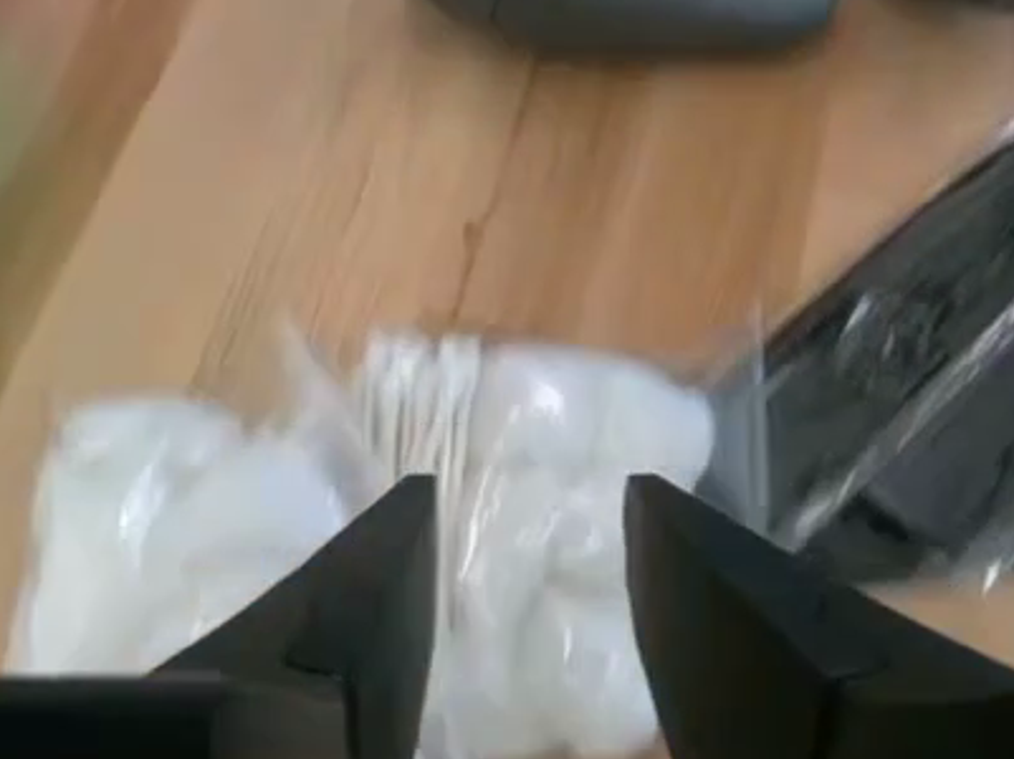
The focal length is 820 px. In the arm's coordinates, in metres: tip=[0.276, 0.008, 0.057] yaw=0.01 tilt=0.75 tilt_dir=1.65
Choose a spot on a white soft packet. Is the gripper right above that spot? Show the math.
White soft packet: at (519, 537)
Going straight down, the gripper lands at: (540, 563)
Error right in the image: about -0.004 m
Error up in the image: about 0.005 m
Image right, in the arm's axes = (cos(yaw), sin(yaw)) = (cos(0.01), sin(0.01)) = (1.000, 0.010)
Image up, in the arm's axes = (-sin(yaw), cos(yaw)) = (-0.010, 1.000)
Move = error right * image right + error up * image up = -0.004 * (1.000, 0.010) + 0.005 * (-0.010, 1.000) = (-0.004, 0.005) m
Goal = tip + move = (0.276, 0.008) + (-0.004, 0.005) = (0.272, 0.013) m
Length of the move = sqrt((-0.004)^2 + 0.005^2) = 0.006 m
Lined up (within 0.02 m)? 0.006 < 0.02, so yes
